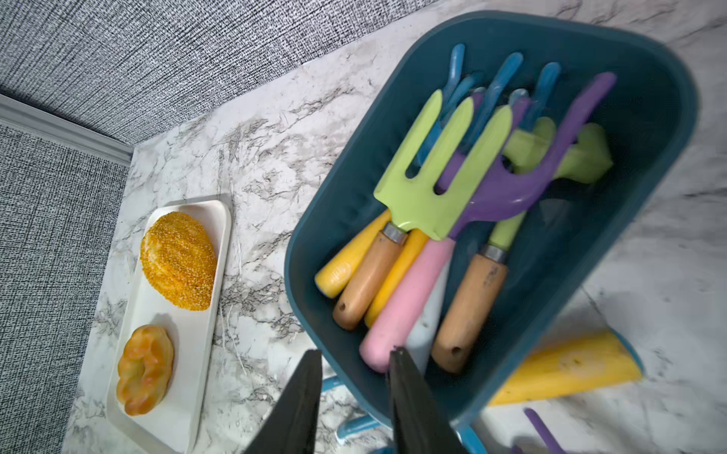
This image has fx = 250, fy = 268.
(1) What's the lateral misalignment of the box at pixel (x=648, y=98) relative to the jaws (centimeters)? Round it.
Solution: Estimate: 15 centimetres right.
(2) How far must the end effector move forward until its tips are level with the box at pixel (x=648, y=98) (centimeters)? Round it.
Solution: About 8 centimetres, forward only.
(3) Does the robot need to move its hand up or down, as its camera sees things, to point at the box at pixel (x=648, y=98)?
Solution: It's up.
